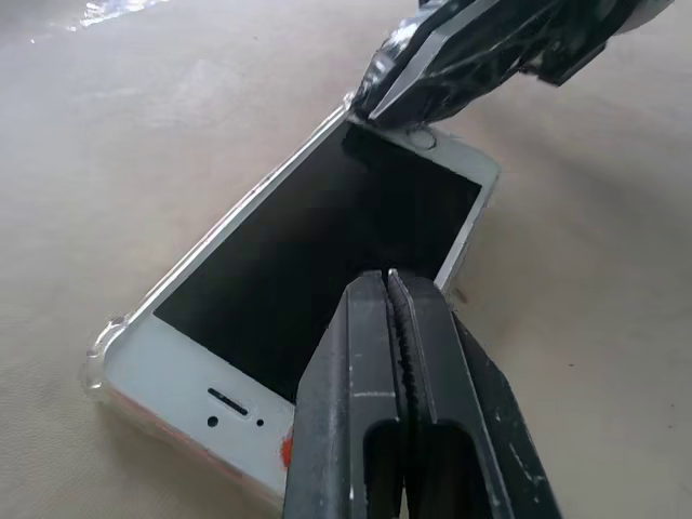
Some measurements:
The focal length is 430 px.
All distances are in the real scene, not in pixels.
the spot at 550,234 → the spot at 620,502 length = 0.087m
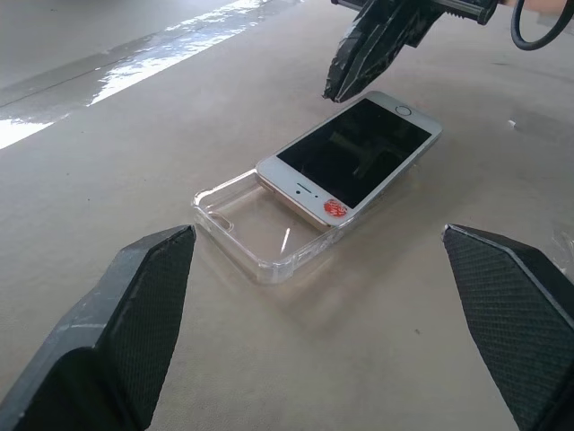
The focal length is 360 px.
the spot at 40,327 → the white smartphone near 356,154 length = 0.164m
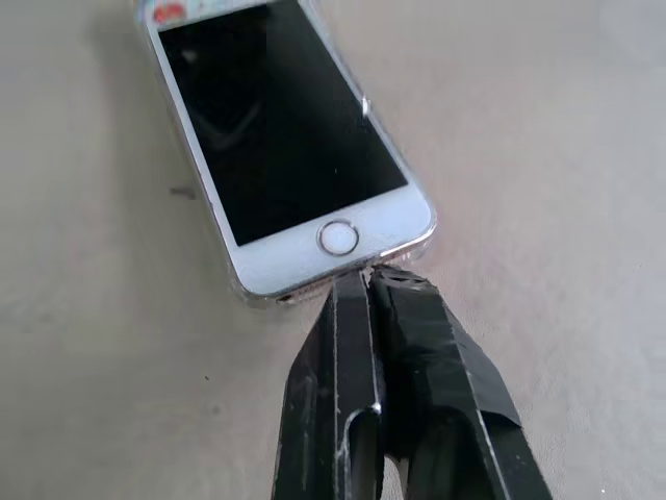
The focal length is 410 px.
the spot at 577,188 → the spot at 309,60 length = 0.102m
